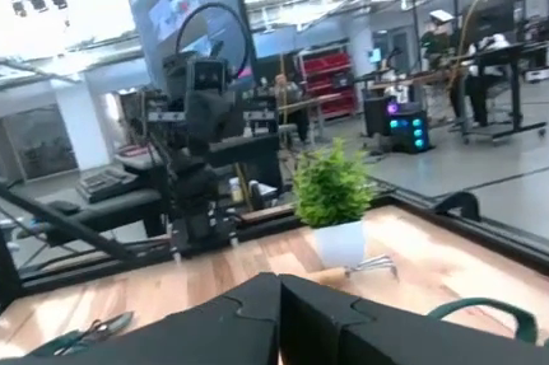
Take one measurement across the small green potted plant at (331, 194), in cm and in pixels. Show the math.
Actual size ≈ 16.2 cm
Edge pixels: (317, 151), (355, 264)
Size in the image = √((355 - 317)² + (264 - 151)²) = 119 px
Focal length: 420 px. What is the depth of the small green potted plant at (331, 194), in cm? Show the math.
Depth = focal length × actual size / size in the image = 420 × 16.2 / 119 = 57.2 cm
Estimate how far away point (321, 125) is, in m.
5.170
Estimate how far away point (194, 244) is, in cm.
75.7
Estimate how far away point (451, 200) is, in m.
0.646
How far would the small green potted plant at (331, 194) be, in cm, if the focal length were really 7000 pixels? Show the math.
Depth = focal length × actual size / size in the image = 7000 × 16.2 / 119 = 952.9 cm
